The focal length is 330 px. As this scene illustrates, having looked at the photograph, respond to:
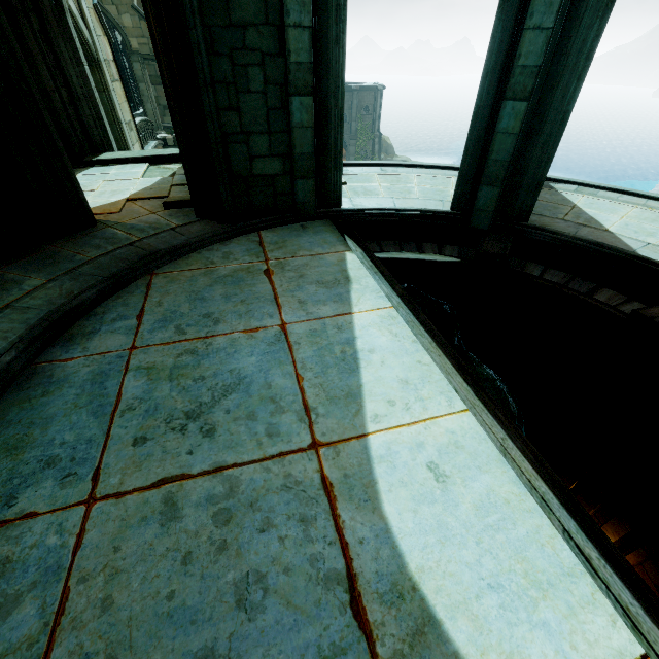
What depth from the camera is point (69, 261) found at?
4844mm

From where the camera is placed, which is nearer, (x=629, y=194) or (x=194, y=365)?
(x=194, y=365)

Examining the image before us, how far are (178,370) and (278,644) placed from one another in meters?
2.32

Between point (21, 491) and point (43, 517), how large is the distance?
12.7 inches

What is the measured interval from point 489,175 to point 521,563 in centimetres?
552

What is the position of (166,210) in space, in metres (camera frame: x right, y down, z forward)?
(-3.21, -2.34, 6.48)

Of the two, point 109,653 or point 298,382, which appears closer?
point 109,653

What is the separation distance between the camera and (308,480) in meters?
2.41

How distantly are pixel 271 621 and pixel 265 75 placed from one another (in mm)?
6140

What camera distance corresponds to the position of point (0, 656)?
5.55 ft

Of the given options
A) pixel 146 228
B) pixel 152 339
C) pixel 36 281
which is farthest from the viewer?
pixel 146 228

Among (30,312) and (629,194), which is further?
(629,194)

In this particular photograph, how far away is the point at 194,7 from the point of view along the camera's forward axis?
4.14 meters

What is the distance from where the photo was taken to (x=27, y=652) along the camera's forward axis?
1703mm

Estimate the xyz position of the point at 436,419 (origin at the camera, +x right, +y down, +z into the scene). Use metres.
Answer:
(0.91, 0.77, 2.82)

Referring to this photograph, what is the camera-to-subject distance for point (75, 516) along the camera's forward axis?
87.0 inches

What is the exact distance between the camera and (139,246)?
5227 millimetres

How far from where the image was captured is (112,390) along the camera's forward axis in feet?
9.98

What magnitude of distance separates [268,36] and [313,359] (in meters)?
4.59

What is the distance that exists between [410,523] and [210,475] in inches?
57.2

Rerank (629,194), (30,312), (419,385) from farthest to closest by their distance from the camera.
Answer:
(629,194)
(30,312)
(419,385)

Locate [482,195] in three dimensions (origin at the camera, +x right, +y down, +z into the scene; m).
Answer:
(2.66, -2.33, 5.72)

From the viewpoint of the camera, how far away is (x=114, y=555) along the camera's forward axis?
2.04 metres
